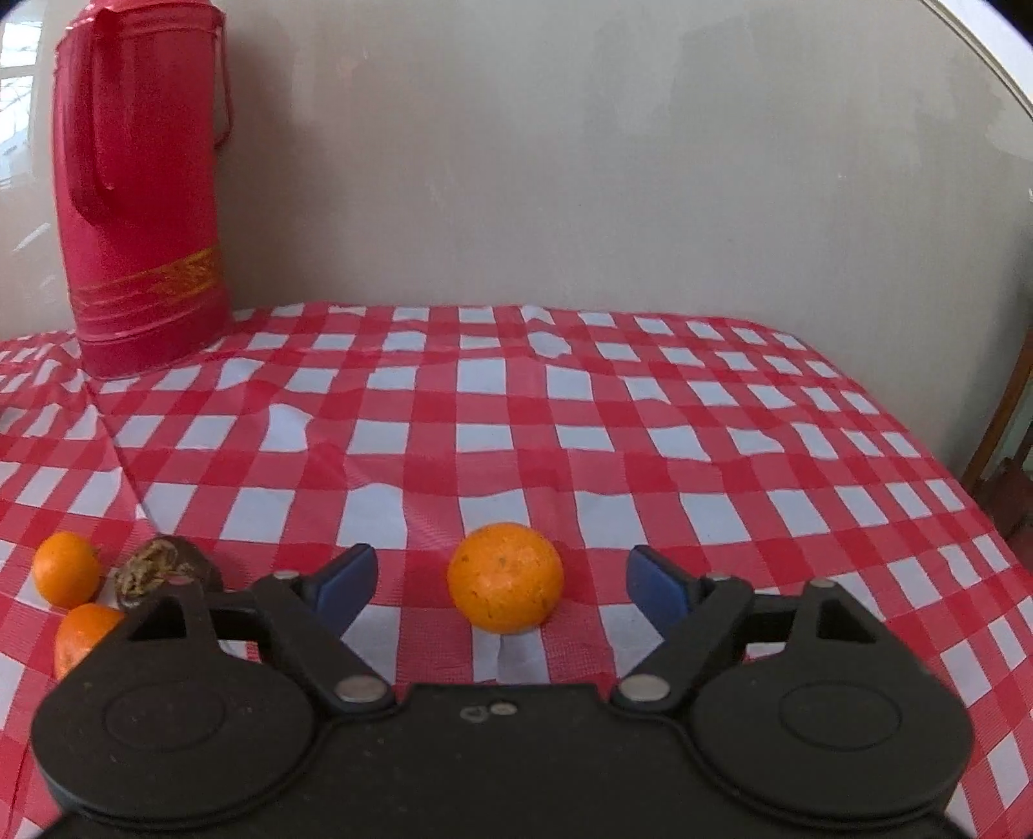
Query: Which side of the tall red thermos flask, left or right from the camera's view, can a gripper come in from sideways with no risk of bumping the orange seen at (503, 572)?
Result: Left.
Query: Which way should the tall red thermos flask slide to get closer to the centre of the photo, left or right?
Result: Right.
Query: A helper must lay a rope straight from the camera to one object. Which requires the shortest rope, the orange seen at (503, 572) or the tall red thermos flask?
Result: The orange.
Query: Pulled directly away from the camera, would the tall red thermos flask lead the way ahead of the orange seen at (503, 572)?
Result: Yes.
